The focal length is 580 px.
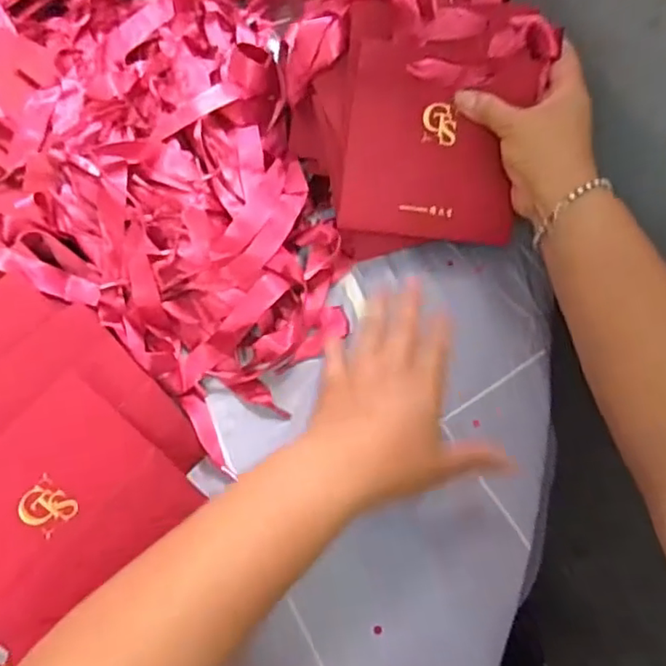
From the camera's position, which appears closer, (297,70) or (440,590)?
(440,590)

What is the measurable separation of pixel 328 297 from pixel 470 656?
0.272 m

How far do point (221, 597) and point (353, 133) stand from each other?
350 millimetres

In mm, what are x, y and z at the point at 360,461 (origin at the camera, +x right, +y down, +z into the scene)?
(13, 72, 319)

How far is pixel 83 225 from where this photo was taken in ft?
1.413

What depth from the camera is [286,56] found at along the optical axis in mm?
481

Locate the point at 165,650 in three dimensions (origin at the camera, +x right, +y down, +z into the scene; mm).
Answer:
(-78, 146, 253)

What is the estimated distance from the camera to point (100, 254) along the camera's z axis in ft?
1.410

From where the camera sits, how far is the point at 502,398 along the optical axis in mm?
433

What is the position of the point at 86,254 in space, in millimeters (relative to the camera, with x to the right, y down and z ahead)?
(-193, -59, 431)

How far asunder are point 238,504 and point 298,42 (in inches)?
14.16

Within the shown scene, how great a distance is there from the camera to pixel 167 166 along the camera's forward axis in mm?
440

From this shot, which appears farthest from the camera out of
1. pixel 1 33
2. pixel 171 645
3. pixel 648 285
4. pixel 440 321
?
pixel 1 33

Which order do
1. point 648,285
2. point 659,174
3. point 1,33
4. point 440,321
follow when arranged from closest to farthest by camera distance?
1. point 648,285
2. point 440,321
3. point 659,174
4. point 1,33

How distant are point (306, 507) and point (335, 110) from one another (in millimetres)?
320

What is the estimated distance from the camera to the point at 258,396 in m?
0.425

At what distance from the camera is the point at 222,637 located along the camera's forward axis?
0.268 m

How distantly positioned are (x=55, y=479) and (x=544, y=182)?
0.386 metres

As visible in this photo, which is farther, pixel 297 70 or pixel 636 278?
pixel 297 70

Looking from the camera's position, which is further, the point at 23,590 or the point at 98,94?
the point at 98,94

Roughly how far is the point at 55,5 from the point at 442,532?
64.0 cm

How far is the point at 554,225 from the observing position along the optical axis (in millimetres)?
425

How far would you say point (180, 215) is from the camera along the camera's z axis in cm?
42.8
